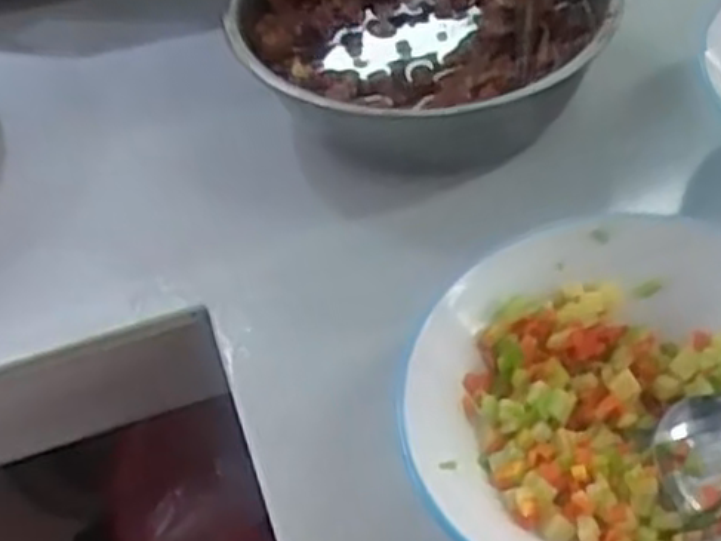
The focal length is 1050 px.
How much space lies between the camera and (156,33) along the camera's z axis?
0.726 meters

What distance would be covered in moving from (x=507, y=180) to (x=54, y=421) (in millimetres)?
286

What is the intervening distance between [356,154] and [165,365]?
0.516ft

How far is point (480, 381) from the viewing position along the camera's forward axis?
451mm

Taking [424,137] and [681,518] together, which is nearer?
[681,518]

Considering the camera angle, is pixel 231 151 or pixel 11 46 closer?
pixel 231 151

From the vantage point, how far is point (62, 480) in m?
1.011

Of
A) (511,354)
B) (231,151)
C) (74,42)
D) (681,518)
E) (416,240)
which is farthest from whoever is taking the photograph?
(74,42)

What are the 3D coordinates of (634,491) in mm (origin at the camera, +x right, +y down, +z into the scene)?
(111, 90, 415)

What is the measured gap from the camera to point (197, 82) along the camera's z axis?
0.679 m

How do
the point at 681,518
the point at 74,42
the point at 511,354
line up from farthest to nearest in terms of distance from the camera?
the point at 74,42, the point at 511,354, the point at 681,518

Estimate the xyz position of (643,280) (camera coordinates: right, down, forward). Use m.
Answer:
(0.132, 0.005, 0.478)

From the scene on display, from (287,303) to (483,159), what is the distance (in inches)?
5.53

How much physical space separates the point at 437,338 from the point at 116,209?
24.7 cm

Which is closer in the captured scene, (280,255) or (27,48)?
(280,255)

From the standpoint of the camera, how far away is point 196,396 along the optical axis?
0.630m

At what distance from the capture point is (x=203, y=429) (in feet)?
2.330

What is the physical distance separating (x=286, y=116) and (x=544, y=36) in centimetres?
15.5

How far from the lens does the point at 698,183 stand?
588 millimetres

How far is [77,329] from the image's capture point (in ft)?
1.856

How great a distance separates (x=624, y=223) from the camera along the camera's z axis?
1.563ft

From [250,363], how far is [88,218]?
136mm

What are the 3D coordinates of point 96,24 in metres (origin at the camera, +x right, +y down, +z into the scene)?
(-0.166, -0.158, 0.732)
